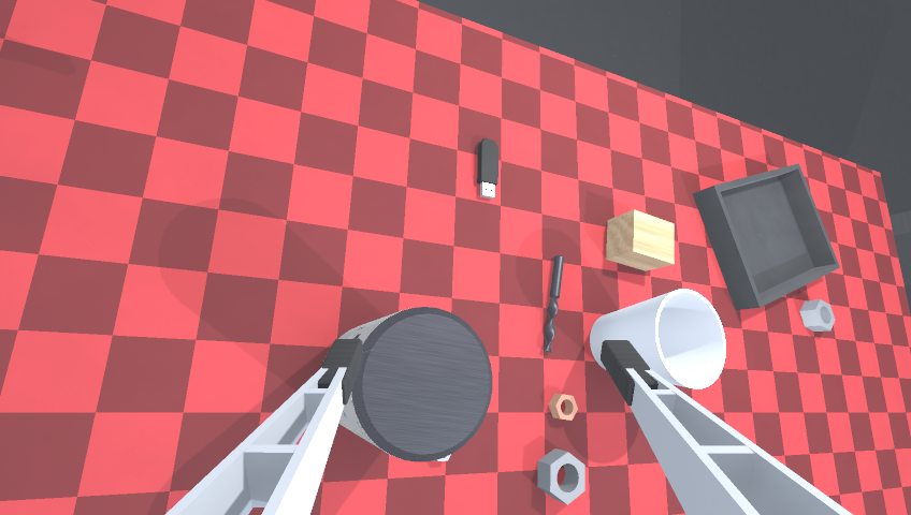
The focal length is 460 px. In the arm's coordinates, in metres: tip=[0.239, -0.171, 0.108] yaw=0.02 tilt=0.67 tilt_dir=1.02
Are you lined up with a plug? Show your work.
Plug: pixel (488, 167)
Going straight down, the gripper lands at: (393, 356)
Offset right in the image ≈ 0.107 m
Offset up in the image ≈ 0.161 m
Image right, in the arm's axes = (cos(yaw), sin(yaw)) = (cos(0.02), sin(0.02)) = (1.000, 0.020)
Image up, in the arm's axes = (-sin(yaw), cos(yaw)) = (-0.020, 1.000)
Move = offset right × image right + offset up × image up = 0.107 × (1.000, 0.020) + 0.161 × (-0.020, 1.000) = (0.104, 0.163) m
Goal = tip + move = (0.239, -0.171) + (0.104, 0.163) = (0.343, -0.008) m
Length of the move = √(0.104² + 0.163²) = 0.193 m
Lined up (within 0.02 m)? 0.193 ≥ 0.02, so no
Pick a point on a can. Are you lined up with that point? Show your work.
Can: pixel (419, 384)
Going straight down, the gripper lands at: (393, 356)
Offset right in the image ≈ 0.014 m
Offset up in the image ≈ -0.013 m
Image right, in the arm's axes = (cos(yaw), sin(yaw)) = (cos(0.02), sin(0.02)) = (1.000, 0.020)
Image up, in the arm's axes = (-sin(yaw), cos(yaw)) = (-0.020, 1.000)
Move = offset right × image right + offset up × image up = 0.014 × (1.000, 0.020) + (-0.013) × (-0.020, 1.000) = (0.014, -0.013) m
Goal = tip + move = (0.239, -0.171) + (0.014, -0.013) = (0.253, -0.184) m
Length of the move = √(0.014² + (-0.013)²) = 0.019 m
Lined up (within 0.02 m)? 0.019 < 0.02, so yes
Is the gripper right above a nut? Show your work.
Nut: pixel (568, 407)
Going straight down, the gripper lands at: (393, 356)
Offset right in the image ≈ 0.181 m
Offset up in the image ≈ -0.036 m
Image right, in the arm's axes = (cos(yaw), sin(yaw)) = (cos(0.02), sin(0.02)) = (1.000, 0.020)
Image up, in the arm's axes = (-sin(yaw), cos(yaw)) = (-0.020, 1.000)
Move = offset right × image right + offset up × image up = 0.181 × (1.000, 0.020) + (-0.036) × (-0.020, 1.000) = (0.182, -0.032) m
Goal = tip + move = (0.239, -0.171) + (0.182, -0.032) = (0.421, -0.203) m
Length of the move = √(0.182² + (-0.032)²) = 0.185 m
Lined up (within 0.02 m)? 0.185 ≥ 0.02, so no
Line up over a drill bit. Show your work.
Drill bit: pixel (553, 299)
Going straight down, the gripper lands at: (393, 356)
Offset right in the image ≈ 0.170 m
Offset up in the image ≈ 0.053 m
Image right, in the arm's axes = (cos(yaw), sin(yaw)) = (cos(0.02), sin(0.02)) = (1.000, 0.020)
Image up, in the arm's axes = (-sin(yaw), cos(yaw)) = (-0.020, 1.000)
Move = offset right × image right + offset up × image up = 0.170 × (1.000, 0.020) + 0.053 × (-0.020, 1.000) = (0.169, 0.056) m
Goal = tip + move = (0.239, -0.171) + (0.169, 0.056) = (0.408, -0.115) m
Length of the move = √(0.169² + 0.056²) = 0.178 m
Already lined up (within 0.02 m)? 0.178 ≥ 0.02, so no
